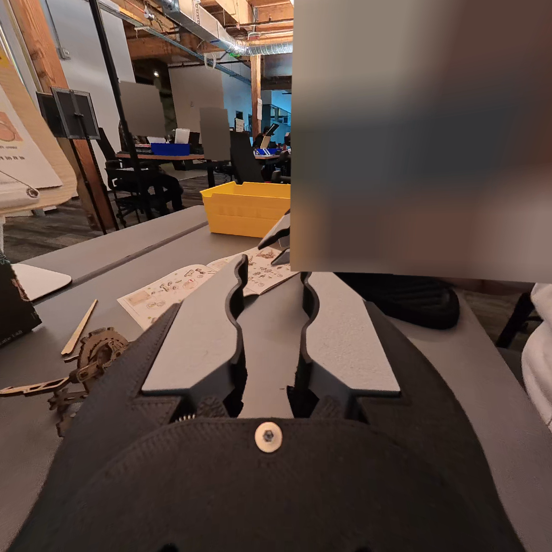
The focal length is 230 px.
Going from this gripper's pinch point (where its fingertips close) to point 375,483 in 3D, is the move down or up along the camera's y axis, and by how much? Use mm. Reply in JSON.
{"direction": "down", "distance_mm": 53}

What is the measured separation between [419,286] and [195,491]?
0.387 meters

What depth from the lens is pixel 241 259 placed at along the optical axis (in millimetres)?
125

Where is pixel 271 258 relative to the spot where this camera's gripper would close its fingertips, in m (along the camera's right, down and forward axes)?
(-0.008, -0.020, 0.316)

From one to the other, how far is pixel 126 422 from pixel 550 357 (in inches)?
13.01

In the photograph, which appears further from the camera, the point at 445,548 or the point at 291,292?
the point at 291,292

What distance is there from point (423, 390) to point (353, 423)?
0.025m

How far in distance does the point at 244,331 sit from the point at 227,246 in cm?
28.0

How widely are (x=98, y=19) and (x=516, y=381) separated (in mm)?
2349

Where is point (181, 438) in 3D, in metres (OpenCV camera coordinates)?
(-0.020, 0.035, 0.050)

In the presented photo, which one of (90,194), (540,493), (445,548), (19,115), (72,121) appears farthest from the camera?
(90,194)

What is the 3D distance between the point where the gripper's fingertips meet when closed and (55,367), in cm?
25.4

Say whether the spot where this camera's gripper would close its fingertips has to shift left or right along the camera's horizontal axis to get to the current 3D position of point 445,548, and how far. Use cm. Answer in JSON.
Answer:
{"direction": "right", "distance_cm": 2.8}

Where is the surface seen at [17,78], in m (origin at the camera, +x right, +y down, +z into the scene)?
(-0.345, -0.263, 0.309)

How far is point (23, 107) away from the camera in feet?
1.018

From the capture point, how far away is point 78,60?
3718 millimetres

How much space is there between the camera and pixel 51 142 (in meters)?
0.334

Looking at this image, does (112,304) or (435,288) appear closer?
(112,304)

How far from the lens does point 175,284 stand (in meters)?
0.353

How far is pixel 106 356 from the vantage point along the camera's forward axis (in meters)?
0.175

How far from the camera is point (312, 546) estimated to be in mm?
37

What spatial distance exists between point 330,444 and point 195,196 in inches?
198.05

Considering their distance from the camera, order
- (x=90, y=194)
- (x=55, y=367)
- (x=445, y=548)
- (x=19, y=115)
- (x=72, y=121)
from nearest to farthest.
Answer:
(x=445, y=548)
(x=55, y=367)
(x=19, y=115)
(x=72, y=121)
(x=90, y=194)

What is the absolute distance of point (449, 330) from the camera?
295 millimetres

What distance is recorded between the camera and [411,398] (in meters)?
0.061

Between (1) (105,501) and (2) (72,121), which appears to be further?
(2) (72,121)

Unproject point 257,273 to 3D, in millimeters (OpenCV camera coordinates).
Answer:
(-33, -4, 408)
